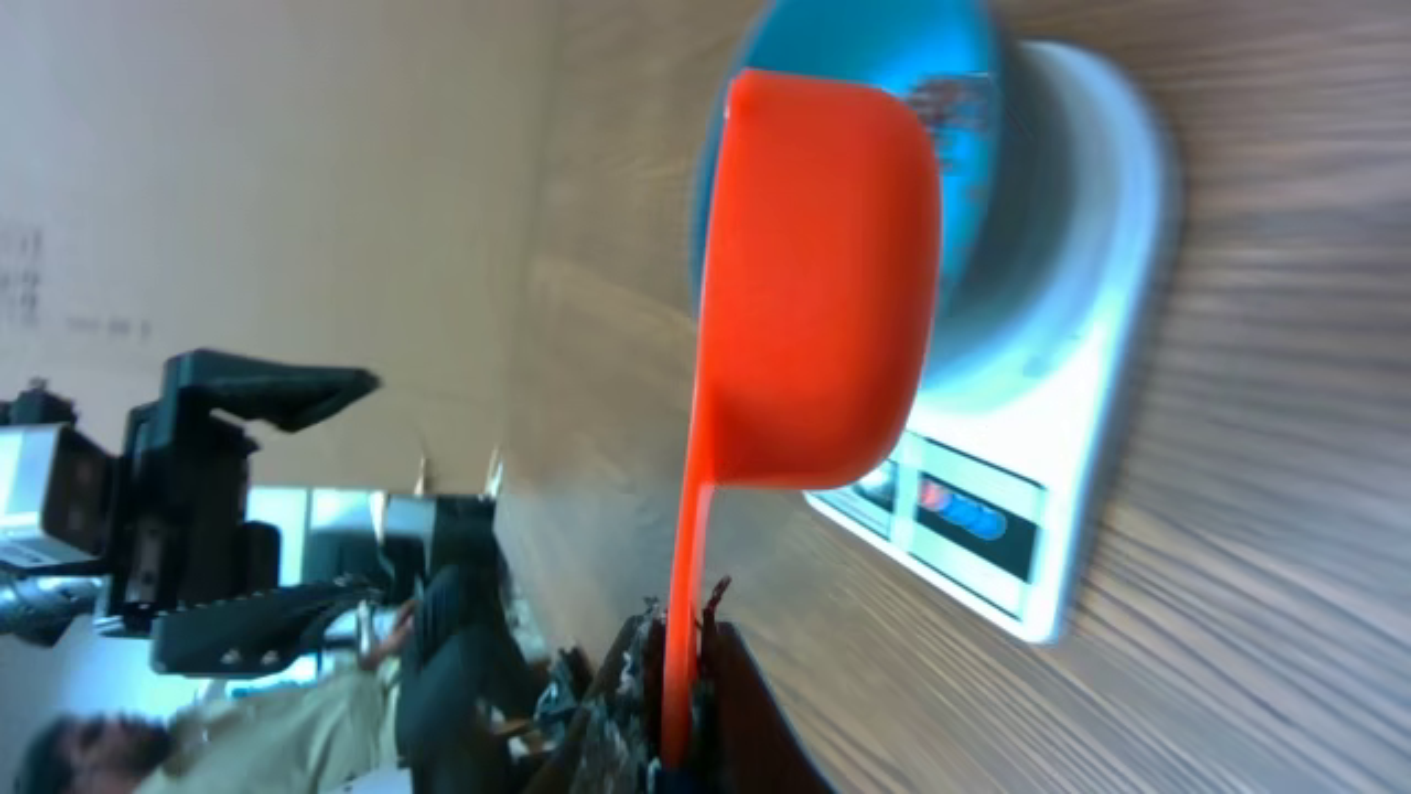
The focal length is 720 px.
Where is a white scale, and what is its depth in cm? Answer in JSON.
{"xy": [977, 503], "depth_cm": 28.3}
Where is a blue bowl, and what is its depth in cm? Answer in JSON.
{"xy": [889, 45], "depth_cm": 28.8}
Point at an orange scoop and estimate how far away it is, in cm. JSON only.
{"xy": [825, 206], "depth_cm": 9.1}
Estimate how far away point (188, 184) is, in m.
0.82
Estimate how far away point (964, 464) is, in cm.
28.7
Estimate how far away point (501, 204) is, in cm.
97.3
